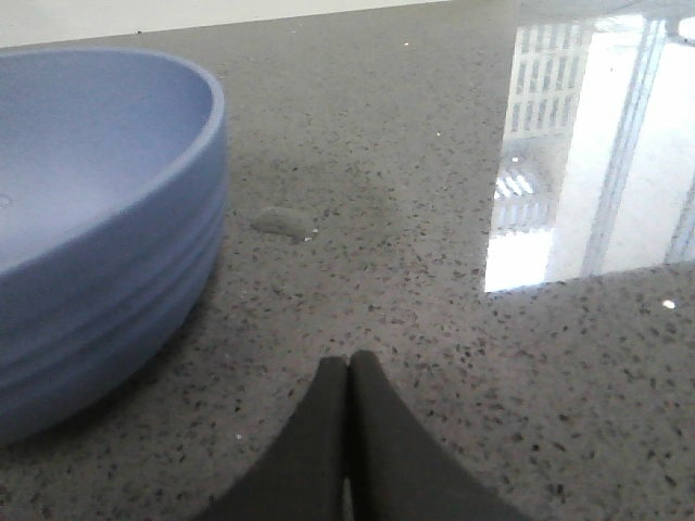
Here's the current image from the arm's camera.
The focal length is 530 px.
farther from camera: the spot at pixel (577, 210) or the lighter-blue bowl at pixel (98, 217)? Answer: The spot at pixel (577, 210)
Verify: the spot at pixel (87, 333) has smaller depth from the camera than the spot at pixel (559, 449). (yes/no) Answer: Yes
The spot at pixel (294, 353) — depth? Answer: 16.8 cm
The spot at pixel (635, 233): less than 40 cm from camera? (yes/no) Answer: Yes
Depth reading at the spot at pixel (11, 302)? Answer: 9.3 cm
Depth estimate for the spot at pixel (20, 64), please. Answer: 19.2 cm
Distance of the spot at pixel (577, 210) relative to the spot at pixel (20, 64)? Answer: 22.2 cm
